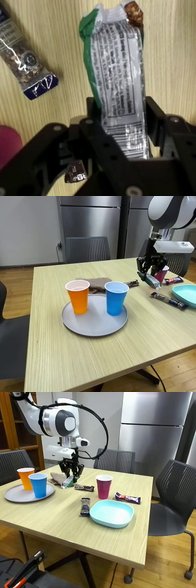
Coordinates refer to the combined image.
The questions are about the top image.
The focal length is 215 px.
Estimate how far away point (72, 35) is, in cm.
24.8
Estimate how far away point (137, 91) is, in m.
0.140
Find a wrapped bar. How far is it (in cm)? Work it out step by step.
Pixel: (118, 69)
Endpoints: (89, 82), (144, 78)
Apparent size = sqrt((144 - 89)**2 + (82 - 78)**2) = 55 px
Real size ~ 3.5 cm
Distance from the camera = focal length * real size / apparent size = 215 * 3.5 / 55 = 13.7 cm
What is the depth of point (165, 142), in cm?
12.1
